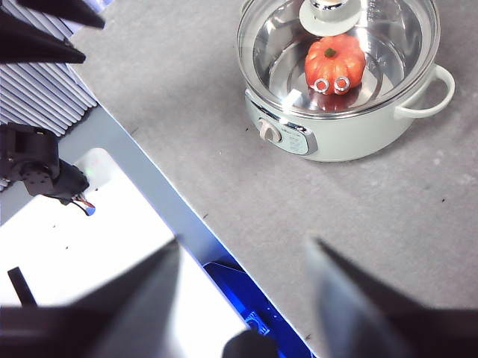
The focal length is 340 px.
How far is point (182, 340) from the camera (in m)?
0.445
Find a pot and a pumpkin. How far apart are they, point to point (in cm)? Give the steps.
Pot: at (352, 138), depth ≈ 41.1 cm
Pumpkin: at (334, 63), depth ≈ 43.5 cm
Difference across the image ≈ 10.1 cm
Depth difference = 43.5 - 41.1 = 2.4 cm
Straight-line distance = sqrt(difference across the image^2 + depth difference^2) = sqrt(10.1^2 + 2.4^2) = 10.4 cm
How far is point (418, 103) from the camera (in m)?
0.395
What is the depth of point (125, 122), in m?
0.621
